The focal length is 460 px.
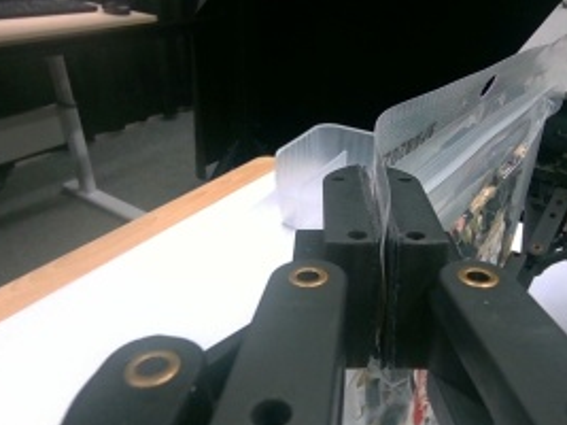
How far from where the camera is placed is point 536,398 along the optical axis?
0.048 m

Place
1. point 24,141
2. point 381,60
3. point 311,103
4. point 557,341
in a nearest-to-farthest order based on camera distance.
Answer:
point 557,341, point 381,60, point 311,103, point 24,141

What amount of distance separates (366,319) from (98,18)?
147.0cm

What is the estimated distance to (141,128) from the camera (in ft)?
8.605

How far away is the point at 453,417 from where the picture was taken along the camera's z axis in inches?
2.78

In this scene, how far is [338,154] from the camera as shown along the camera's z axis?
2.024ft

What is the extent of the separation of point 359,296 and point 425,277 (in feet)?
0.041

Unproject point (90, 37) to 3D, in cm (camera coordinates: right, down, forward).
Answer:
(-47.3, -43.4, 120.7)

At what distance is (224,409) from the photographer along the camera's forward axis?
5.2 centimetres

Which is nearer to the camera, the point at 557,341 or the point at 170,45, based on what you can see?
the point at 557,341

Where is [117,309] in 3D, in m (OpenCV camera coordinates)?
(-0.156, 0.092, 0.457)

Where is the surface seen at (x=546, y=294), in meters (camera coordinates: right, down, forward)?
(0.283, 0.088, 0.463)

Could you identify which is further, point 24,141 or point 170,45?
point 170,45

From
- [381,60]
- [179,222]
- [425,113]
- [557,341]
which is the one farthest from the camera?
[381,60]

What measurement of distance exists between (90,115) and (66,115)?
0.610 m

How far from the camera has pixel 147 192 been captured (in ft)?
6.500

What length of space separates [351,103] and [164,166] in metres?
1.181

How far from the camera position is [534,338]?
5.7cm

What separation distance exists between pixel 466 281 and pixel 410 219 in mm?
18

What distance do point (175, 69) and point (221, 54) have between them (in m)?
1.332

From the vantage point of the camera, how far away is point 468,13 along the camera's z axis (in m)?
1.012

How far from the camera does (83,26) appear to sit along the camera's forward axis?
1.234 meters

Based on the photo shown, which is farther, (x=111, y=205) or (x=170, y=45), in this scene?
(x=170, y=45)
